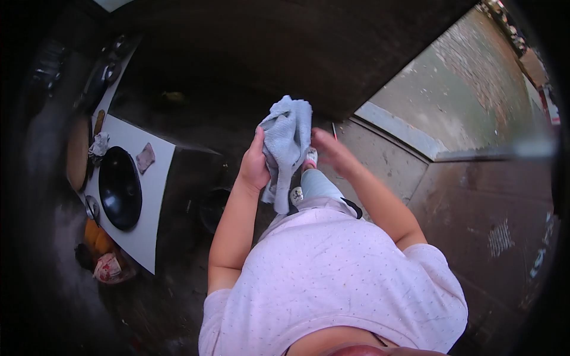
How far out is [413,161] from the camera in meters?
1.284

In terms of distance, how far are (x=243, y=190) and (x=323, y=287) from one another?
220mm

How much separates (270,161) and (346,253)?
8.33 inches

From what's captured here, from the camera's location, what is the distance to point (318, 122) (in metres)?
1.265

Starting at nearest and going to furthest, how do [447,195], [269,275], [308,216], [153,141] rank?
[269,275], [308,216], [153,141], [447,195]

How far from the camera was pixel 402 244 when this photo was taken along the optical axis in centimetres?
28.3

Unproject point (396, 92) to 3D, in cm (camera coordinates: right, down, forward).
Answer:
(97.3, -73.3, 131.1)

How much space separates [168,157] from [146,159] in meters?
0.140

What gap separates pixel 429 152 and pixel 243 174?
1661 mm

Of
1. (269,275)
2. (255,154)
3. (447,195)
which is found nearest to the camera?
(269,275)

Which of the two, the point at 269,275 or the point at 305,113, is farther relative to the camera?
the point at 305,113

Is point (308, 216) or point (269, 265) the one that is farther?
point (308, 216)

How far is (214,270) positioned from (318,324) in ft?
0.831

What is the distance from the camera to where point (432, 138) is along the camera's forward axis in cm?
130.8

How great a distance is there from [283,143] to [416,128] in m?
1.566

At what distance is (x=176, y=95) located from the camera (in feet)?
3.751

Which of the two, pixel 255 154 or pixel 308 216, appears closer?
pixel 255 154

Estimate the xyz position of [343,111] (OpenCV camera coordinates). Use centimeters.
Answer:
(36.2, -41.4, 112.7)

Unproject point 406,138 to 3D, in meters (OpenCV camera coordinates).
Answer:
(0.991, -0.301, 1.283)

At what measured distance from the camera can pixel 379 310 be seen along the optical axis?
137 mm

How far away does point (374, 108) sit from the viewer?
130.4cm

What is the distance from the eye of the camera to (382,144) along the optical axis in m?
1.310

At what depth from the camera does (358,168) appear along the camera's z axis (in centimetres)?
36.0
